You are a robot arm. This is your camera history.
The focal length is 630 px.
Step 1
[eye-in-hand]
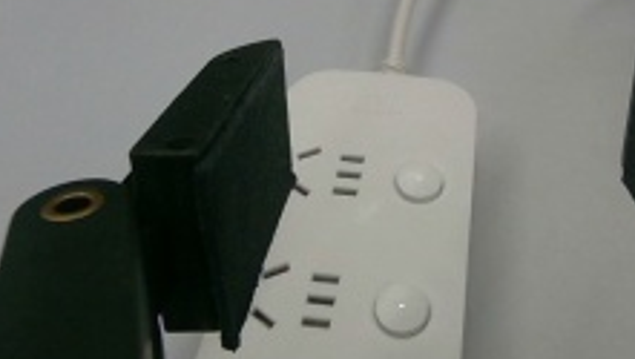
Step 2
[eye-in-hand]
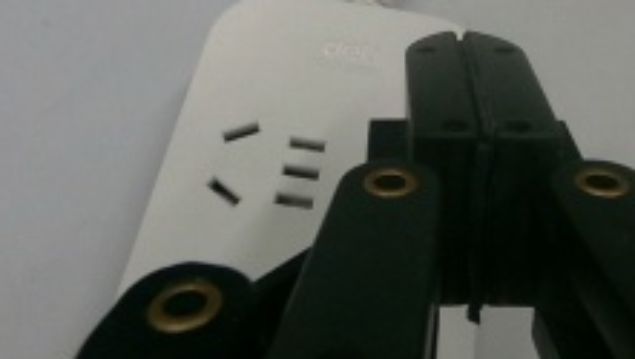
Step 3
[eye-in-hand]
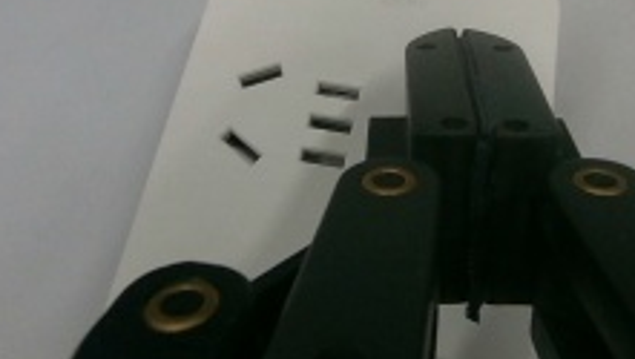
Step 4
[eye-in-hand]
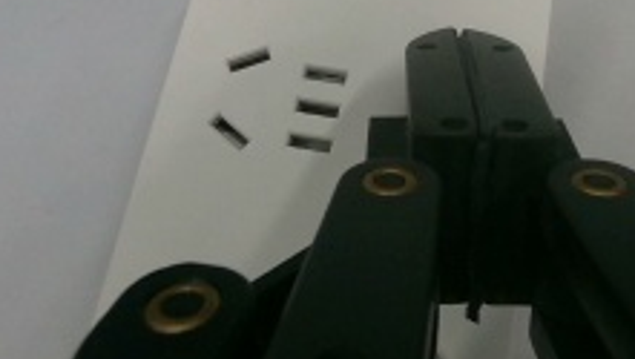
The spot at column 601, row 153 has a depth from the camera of 5 inches.
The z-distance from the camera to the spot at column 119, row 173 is 6 inches.
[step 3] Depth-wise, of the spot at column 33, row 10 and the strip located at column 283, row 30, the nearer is the strip located at column 283, row 30.
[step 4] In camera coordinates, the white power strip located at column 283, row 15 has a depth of 5 inches.
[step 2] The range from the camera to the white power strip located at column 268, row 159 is 5 inches.
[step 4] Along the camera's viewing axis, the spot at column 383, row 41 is 4 inches out.
